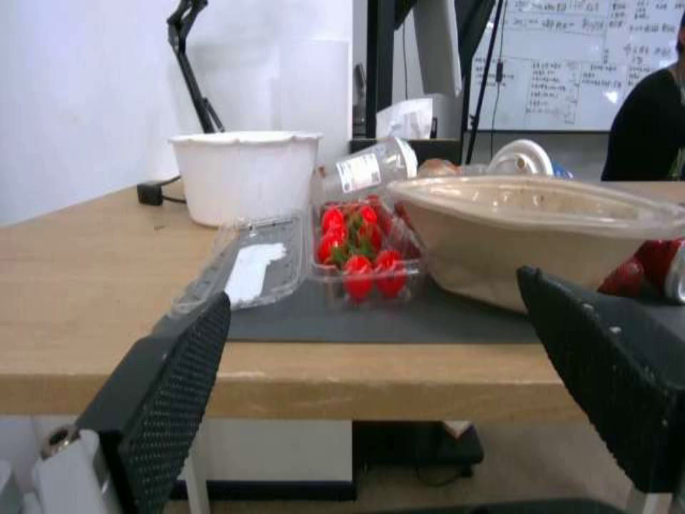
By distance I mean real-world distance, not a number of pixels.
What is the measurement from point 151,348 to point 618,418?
10.7 cm

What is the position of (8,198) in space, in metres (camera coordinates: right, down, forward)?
(-0.826, -0.122, 0.834)

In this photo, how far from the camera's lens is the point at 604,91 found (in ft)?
8.147

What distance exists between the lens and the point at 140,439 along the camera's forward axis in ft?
0.222

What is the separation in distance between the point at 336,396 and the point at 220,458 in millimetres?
953

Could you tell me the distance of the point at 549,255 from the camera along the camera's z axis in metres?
0.215

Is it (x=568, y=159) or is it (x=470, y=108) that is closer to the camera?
(x=470, y=108)

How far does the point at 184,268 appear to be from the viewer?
34.5 cm

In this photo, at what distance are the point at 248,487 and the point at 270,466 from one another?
83 millimetres

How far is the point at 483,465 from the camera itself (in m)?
1.145

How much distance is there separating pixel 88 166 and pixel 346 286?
0.847 meters

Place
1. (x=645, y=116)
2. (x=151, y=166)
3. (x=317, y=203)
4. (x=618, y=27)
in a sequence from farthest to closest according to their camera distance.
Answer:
(x=618, y=27)
(x=645, y=116)
(x=151, y=166)
(x=317, y=203)

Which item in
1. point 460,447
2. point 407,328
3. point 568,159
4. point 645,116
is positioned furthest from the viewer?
point 568,159

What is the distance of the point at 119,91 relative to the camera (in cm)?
77.3

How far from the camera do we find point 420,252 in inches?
10.76

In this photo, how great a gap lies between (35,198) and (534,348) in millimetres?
1084

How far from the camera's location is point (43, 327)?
0.245 metres

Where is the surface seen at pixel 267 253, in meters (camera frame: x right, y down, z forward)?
(-0.079, -0.008, 0.355)

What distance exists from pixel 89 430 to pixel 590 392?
109mm

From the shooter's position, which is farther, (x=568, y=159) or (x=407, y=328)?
(x=568, y=159)

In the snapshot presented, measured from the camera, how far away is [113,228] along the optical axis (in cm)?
46.5

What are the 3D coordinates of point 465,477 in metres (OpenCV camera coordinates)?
(0.385, 0.511, 1.107)

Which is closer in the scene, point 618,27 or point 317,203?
point 317,203
